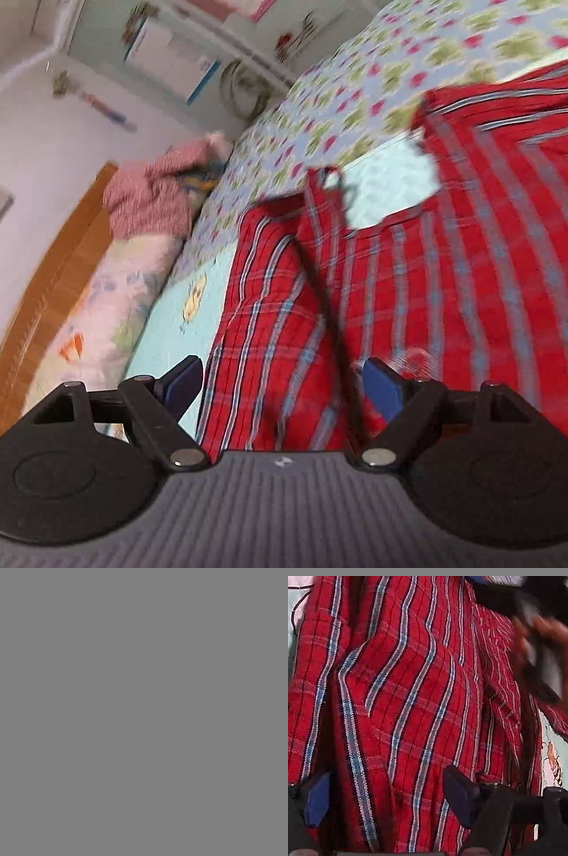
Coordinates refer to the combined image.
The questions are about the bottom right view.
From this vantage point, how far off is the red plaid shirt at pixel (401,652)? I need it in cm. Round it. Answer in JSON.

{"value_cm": 18}

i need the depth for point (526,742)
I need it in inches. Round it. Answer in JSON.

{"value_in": 15}

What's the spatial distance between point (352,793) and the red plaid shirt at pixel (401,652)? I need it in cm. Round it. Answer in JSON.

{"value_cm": 9}

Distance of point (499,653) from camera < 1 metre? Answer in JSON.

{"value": true}

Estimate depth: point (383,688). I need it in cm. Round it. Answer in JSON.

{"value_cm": 18}

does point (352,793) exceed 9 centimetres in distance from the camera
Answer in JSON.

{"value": true}

